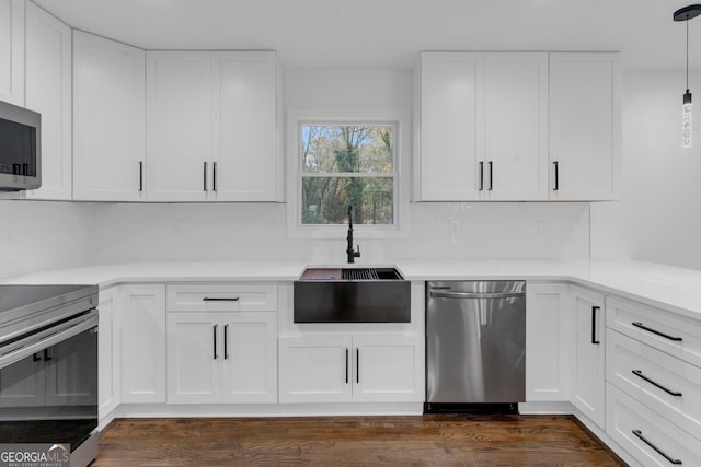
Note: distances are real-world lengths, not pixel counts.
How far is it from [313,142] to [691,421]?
270 cm

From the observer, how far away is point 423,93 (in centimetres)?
286

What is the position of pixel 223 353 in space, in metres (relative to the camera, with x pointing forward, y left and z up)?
(2.50, 0.74, -0.71)

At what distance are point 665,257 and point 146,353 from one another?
12.0ft

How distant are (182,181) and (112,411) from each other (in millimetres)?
1462

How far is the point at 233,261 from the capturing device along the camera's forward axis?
3135mm

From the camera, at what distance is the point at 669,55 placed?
2.91 metres

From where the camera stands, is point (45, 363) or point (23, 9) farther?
point (23, 9)

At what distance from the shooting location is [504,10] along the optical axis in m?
2.32

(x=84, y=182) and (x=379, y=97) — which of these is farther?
(x=379, y=97)

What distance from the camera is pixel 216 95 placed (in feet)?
9.31

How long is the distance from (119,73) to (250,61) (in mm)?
815

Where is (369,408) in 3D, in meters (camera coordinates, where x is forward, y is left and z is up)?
(2.60, -0.12, -1.07)

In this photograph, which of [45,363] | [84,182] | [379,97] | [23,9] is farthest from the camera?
[379,97]

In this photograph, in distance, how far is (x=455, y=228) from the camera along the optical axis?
3.22m

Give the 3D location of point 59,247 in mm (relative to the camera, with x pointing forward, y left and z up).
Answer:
(2797, 1904, -93)

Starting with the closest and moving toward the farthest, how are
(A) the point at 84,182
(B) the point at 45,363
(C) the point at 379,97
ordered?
(B) the point at 45,363 < (A) the point at 84,182 < (C) the point at 379,97

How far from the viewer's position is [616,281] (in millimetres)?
2215

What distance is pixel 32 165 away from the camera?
2008 millimetres

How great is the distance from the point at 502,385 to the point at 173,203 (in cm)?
256

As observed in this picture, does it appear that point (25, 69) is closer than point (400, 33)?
Yes

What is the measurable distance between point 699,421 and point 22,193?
3.04m

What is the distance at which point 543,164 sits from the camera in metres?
2.87
